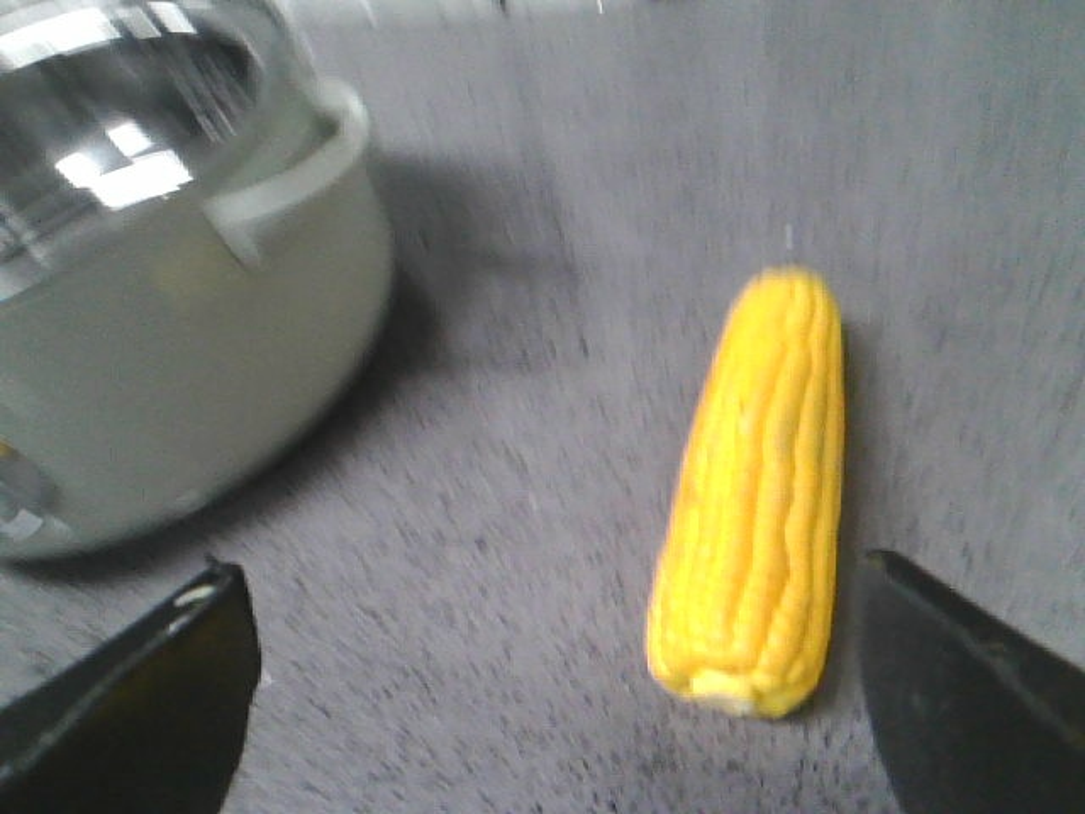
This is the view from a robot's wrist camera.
- What width must the gripper clear to close on the corn located at x=740, y=611 in centimeters?
- Close to 4.7 cm.
- Depth estimate for the corn located at x=740, y=611, please. (Unit: centimeters)
- The depth is 21.7 cm.
